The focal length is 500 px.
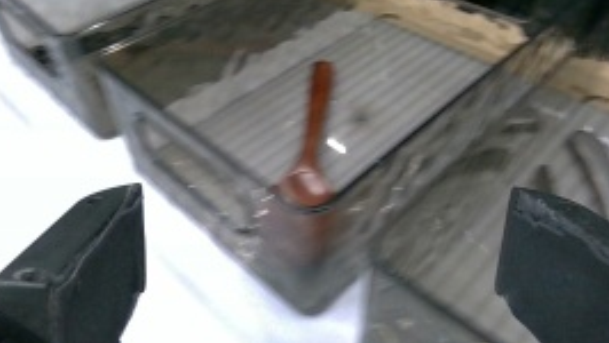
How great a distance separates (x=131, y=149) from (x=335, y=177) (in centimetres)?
11.7

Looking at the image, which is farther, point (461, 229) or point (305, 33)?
point (305, 33)

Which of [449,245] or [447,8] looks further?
[447,8]

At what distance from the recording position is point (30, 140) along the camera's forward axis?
0.32 meters

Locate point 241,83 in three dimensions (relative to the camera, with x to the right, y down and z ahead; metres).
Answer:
(-0.044, -0.061, 0.343)

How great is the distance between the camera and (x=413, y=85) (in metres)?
0.35

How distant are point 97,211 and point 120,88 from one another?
0.553ft

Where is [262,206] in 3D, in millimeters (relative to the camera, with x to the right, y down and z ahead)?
(-17, 14, 193)

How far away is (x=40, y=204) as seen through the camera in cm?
27.6

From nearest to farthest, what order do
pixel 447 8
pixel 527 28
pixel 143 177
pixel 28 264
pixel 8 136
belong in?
pixel 28 264
pixel 143 177
pixel 8 136
pixel 527 28
pixel 447 8

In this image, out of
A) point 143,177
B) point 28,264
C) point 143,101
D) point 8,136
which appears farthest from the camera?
point 8,136

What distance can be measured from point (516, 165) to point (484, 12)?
0.13 meters

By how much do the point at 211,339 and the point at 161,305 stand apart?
0.03m

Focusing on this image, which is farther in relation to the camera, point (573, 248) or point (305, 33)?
point (305, 33)

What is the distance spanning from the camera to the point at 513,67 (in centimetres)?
25.2

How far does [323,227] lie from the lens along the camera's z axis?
18.5 cm

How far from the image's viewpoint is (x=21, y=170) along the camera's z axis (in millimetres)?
296

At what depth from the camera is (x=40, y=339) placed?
0.196ft

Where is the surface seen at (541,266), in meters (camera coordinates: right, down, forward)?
(0.041, 0.016, 0.088)

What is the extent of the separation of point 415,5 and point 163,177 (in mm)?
255

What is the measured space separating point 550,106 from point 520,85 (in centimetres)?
5.0

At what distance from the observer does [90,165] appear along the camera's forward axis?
0.30 metres

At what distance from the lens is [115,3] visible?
43.4 cm
